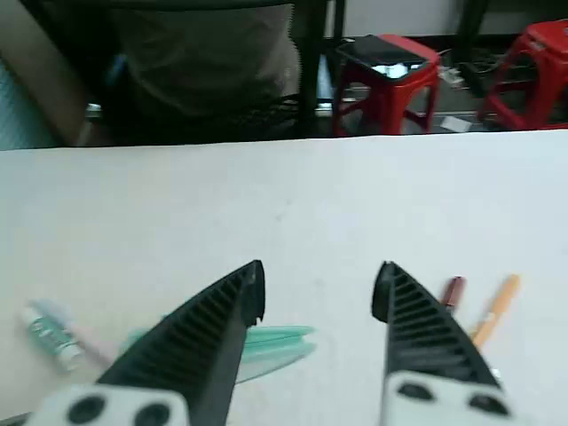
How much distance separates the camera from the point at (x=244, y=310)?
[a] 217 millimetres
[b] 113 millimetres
[b]
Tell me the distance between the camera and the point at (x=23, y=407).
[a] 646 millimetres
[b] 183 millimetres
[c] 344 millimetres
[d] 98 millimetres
[c]
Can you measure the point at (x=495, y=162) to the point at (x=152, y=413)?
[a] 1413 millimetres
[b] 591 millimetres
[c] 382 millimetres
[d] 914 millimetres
[b]
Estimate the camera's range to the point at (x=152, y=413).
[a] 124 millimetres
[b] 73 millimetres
[b]
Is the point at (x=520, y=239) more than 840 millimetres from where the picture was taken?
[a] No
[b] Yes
[a]
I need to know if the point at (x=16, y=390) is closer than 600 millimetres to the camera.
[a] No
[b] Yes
[b]
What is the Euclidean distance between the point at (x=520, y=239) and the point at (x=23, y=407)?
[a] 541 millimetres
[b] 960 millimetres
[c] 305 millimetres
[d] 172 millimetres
[a]
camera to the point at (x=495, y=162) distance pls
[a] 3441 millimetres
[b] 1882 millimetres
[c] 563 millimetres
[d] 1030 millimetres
[c]
